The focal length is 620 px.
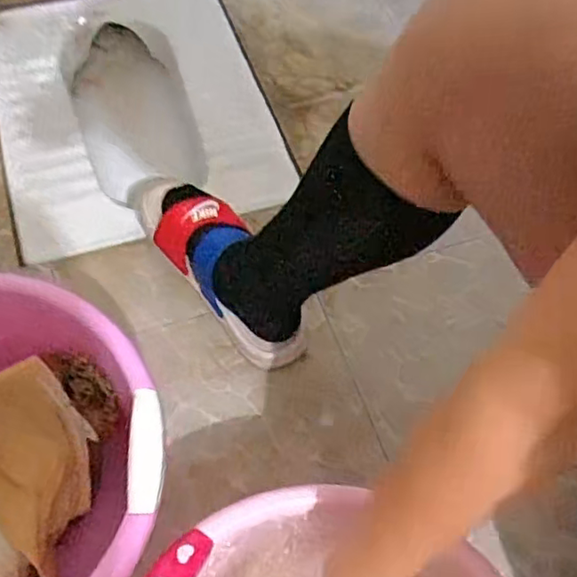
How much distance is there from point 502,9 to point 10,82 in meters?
0.75

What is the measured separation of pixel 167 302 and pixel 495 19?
1.537 ft

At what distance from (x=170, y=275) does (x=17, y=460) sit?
0.992 feet

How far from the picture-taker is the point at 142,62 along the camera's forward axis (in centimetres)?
98.6

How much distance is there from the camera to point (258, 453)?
0.66 meters

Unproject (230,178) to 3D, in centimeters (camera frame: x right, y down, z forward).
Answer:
(-8.2, -15.7, 88.2)

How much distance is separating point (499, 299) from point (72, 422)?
1.669 ft

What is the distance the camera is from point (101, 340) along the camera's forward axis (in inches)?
21.67

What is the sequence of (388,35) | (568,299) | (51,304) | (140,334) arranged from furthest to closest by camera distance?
(388,35) → (140,334) → (51,304) → (568,299)

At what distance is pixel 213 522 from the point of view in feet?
1.63

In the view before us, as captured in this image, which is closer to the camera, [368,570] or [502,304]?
[368,570]

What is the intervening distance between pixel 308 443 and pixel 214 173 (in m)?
0.42

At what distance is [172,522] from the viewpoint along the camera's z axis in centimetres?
61.4

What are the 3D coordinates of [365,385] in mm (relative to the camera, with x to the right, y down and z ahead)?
(87, 110, 701)

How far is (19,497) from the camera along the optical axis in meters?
0.49

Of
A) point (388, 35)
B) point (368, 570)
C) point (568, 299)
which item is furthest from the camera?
point (388, 35)

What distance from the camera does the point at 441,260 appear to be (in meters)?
0.77

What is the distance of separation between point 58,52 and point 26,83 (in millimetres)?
74

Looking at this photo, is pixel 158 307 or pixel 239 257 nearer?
pixel 239 257

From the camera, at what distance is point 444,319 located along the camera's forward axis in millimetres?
746

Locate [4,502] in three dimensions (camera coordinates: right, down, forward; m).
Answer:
(-0.225, 0.170, 0.484)

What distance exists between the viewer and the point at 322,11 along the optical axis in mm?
955

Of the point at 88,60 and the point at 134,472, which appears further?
the point at 88,60
